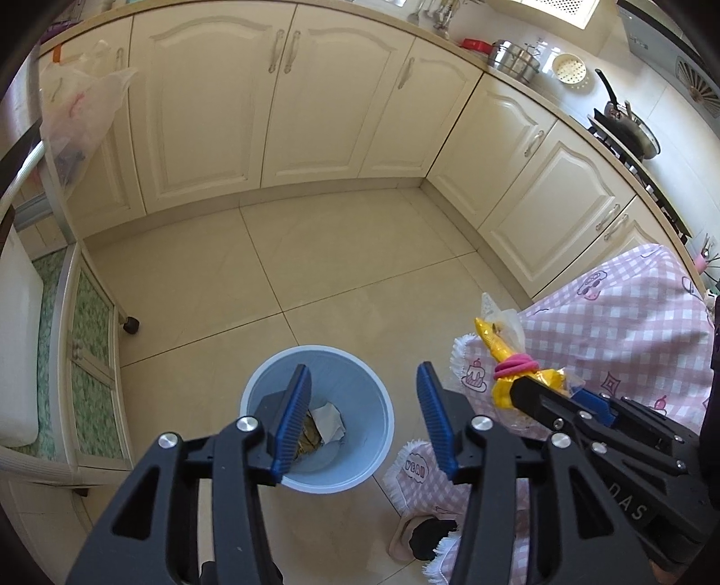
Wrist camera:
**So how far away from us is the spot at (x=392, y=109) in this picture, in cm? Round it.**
86

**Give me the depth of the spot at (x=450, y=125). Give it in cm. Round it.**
107

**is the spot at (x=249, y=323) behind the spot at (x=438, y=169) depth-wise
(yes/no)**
no

